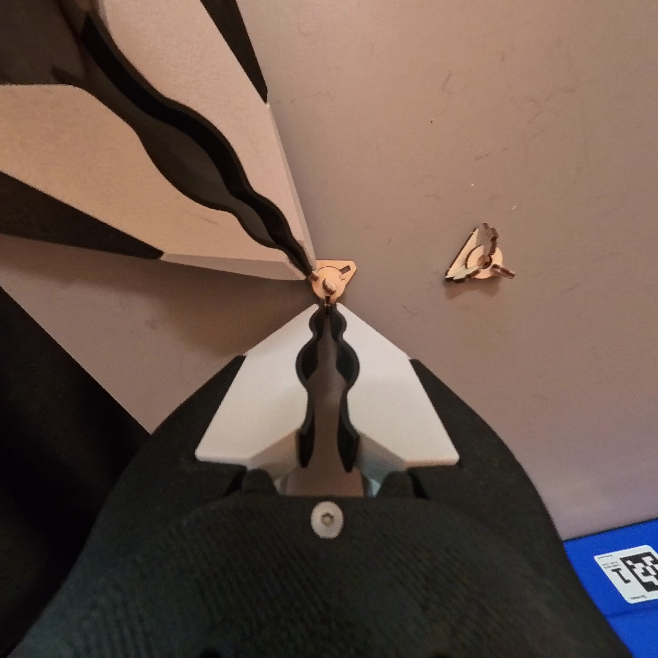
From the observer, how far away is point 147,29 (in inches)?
2.52

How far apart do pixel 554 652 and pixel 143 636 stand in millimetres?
56

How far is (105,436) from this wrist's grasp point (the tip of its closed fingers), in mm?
197

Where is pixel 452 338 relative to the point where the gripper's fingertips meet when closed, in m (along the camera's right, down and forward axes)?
(0.077, 0.020, 0.018)

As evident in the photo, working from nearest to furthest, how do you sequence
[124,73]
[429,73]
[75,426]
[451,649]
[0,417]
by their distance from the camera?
[451,649] < [124,73] < [429,73] < [0,417] < [75,426]

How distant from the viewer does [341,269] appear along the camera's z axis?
6.06 inches

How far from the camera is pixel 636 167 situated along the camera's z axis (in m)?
0.133

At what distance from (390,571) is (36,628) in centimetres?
5.5

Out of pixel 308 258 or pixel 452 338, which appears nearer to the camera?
pixel 308 258

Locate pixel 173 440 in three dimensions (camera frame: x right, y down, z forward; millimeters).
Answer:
(-38, 27, 68)

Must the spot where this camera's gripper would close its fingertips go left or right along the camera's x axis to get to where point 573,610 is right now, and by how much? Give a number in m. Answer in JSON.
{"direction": "right", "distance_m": 0.038}

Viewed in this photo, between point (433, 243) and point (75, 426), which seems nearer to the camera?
point (433, 243)

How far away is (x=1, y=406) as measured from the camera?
6.64 inches

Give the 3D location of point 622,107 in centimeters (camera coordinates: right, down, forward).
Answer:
(13.1, -9.9, 12.4)

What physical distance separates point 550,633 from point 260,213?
12.5cm

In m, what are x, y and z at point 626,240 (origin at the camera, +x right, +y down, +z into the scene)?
(0.157, -0.047, 0.146)

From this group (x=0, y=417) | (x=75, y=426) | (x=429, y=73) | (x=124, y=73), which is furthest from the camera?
(x=75, y=426)

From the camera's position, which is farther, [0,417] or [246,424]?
[0,417]

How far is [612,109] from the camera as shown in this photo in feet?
0.407

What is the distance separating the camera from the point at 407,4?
11.2 centimetres

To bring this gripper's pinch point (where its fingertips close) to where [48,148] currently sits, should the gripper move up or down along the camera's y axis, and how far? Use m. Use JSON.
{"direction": "up", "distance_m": 0.025}

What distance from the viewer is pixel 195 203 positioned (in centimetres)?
8.3

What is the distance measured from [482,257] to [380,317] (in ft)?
0.204

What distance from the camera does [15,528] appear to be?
16.7cm

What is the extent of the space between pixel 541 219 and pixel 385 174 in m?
0.085

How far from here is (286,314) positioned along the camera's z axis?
166 millimetres
